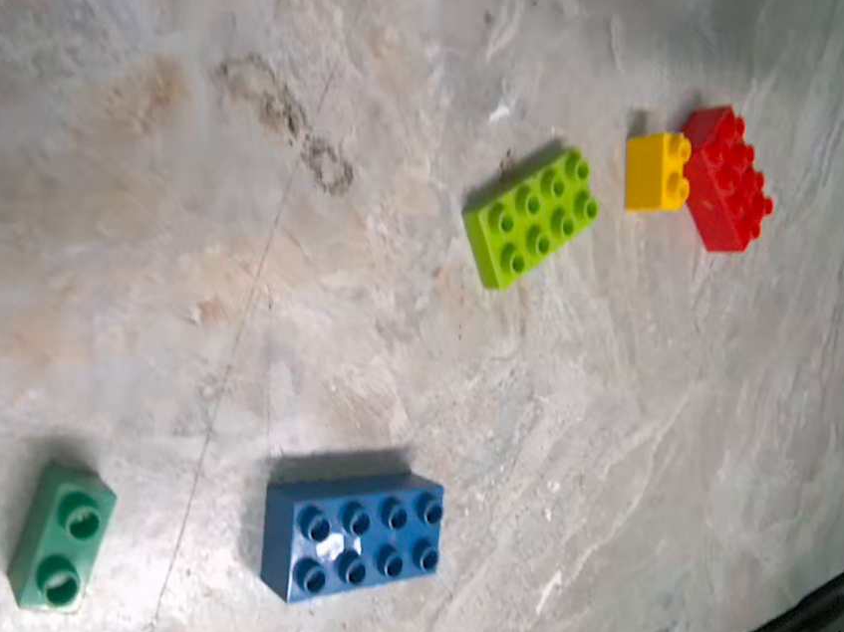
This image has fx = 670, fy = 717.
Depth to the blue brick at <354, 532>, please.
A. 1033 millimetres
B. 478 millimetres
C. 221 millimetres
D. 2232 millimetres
C.

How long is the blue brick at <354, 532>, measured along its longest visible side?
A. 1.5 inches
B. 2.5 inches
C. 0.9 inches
B.

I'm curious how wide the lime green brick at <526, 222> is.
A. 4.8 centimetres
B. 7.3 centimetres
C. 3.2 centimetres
C.

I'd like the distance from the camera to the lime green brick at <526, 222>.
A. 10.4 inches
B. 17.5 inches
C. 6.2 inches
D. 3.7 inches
A.

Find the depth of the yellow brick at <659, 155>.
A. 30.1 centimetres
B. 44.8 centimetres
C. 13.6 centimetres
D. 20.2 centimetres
A.

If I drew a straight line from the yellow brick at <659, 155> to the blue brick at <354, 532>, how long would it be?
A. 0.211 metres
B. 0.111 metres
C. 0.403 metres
A.

